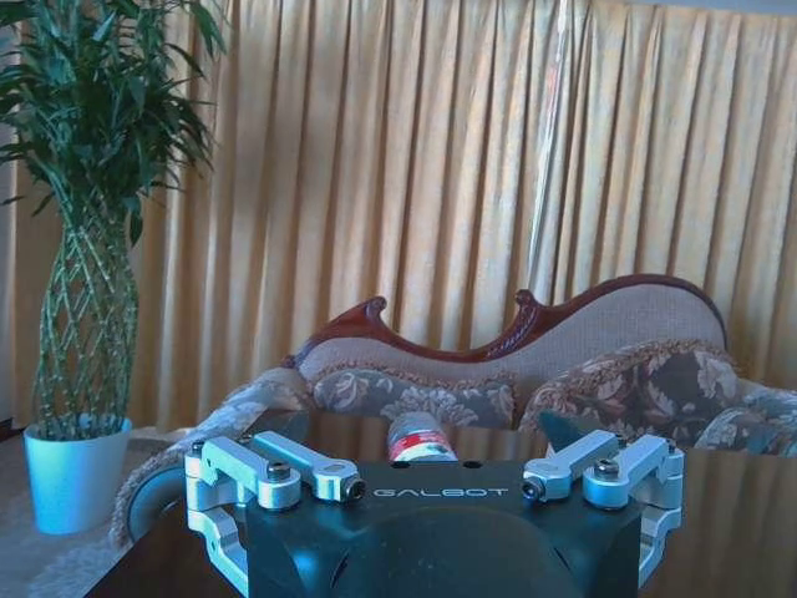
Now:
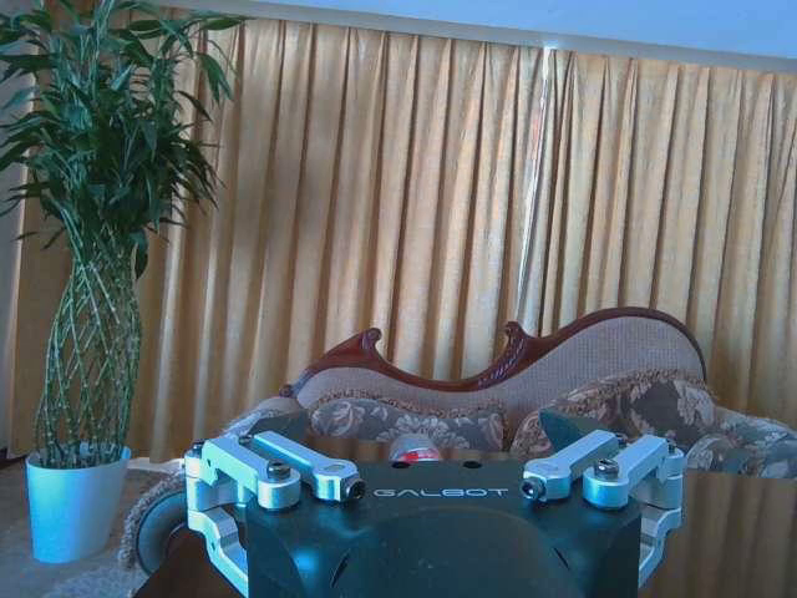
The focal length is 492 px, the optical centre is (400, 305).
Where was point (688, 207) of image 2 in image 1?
[711, 169]
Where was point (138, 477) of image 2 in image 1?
[142, 447]
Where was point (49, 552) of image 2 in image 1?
[50, 523]
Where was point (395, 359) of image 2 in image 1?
[401, 328]
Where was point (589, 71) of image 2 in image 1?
[610, 21]
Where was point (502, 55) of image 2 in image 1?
[516, 4]
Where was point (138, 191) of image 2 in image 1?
[129, 152]
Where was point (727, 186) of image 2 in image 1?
[755, 145]
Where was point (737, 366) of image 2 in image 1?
[756, 336]
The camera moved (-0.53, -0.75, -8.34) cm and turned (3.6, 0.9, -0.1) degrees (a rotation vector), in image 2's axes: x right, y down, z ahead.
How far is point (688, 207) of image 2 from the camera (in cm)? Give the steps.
Match in image 1: (711, 169)
Lens distortion: small
Corrected for the turn = (711, 169) rotated by (-3.6, -0.9, 0.1) degrees = (696, 203)
Disparity in x = 696 − 688 = 8 px, too small to triangulate
Estimated depth ≈ 252.2 cm
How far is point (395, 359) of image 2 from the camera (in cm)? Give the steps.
Match in image 1: (401, 328)
Lens distortion: small
Corrected for the turn = (401, 328) rotated by (-3.6, -0.9, 0.1) degrees = (393, 359)
Disparity in x = 393 − 395 = -2 px, too small to triangulate
Estimated depth ≈ 249.8 cm
